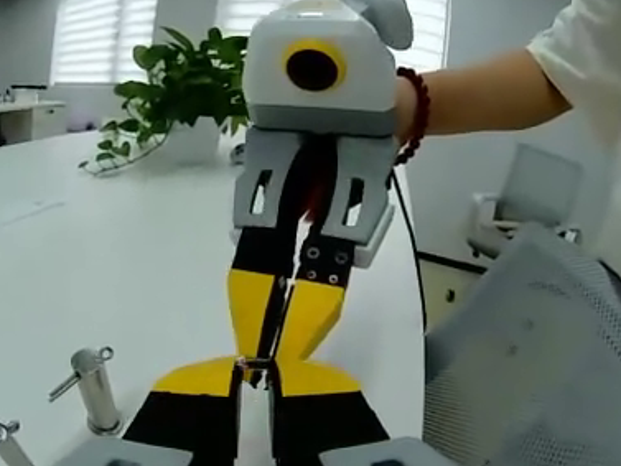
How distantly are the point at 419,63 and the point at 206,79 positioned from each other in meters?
1.928

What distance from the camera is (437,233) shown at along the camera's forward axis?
2.466 m

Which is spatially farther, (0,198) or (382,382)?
(0,198)

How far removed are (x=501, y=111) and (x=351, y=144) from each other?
187 mm

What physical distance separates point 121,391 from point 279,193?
0.185 metres

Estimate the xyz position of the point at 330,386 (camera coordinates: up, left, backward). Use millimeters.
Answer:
(-43, -7, -91)

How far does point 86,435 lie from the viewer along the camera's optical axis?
16.2 cm

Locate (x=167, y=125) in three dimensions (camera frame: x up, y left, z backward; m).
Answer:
(0.251, 0.332, -0.739)

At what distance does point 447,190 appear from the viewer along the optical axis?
236.2cm

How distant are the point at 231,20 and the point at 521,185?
8.088 feet

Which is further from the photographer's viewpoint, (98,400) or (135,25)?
(135,25)

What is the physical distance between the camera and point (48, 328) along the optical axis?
9.20 inches

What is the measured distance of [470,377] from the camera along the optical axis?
269 millimetres

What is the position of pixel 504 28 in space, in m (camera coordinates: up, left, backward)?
(1.332, -1.419, -1.827)

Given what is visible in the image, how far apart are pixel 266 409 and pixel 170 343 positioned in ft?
0.333

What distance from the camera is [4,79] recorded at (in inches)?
124.77

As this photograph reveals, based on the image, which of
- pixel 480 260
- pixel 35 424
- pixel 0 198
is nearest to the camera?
pixel 35 424

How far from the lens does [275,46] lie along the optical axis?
133 millimetres

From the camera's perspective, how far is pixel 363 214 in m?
0.155

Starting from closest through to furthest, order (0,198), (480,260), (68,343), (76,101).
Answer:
1. (68,343)
2. (0,198)
3. (480,260)
4. (76,101)

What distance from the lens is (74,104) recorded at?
117.04 inches

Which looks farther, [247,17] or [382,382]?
[247,17]

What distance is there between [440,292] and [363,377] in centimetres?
201.8
